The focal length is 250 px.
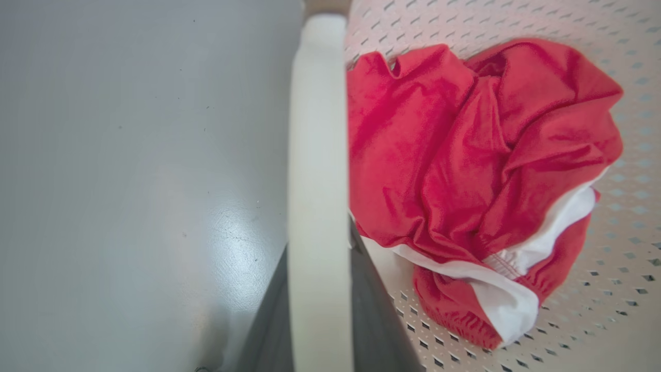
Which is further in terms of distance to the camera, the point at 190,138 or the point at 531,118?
the point at 190,138

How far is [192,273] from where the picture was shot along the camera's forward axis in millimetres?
358

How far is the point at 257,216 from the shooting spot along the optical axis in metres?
0.373

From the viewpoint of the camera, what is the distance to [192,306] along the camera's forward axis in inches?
14.22

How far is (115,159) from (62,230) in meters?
0.115

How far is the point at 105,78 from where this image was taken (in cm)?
31.0

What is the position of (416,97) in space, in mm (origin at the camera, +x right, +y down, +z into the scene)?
(70, -64, 198)

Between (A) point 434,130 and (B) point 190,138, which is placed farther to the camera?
(B) point 190,138

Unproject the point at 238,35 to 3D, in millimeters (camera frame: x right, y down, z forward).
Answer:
(-122, -196, 341)

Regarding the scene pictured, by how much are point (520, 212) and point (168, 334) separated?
457 mm

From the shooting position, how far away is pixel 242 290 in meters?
0.378

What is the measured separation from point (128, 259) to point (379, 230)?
0.349 metres

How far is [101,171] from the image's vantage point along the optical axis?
320 mm

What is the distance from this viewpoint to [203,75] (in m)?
0.338

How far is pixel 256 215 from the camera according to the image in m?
0.373

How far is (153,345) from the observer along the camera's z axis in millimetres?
351

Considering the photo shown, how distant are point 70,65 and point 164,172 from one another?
0.555 ft

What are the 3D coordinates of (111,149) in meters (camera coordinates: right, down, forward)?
(-0.281, -0.039, 0.321)

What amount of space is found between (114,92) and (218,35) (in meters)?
0.152

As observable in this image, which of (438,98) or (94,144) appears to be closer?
(438,98)

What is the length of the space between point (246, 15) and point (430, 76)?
0.281 metres
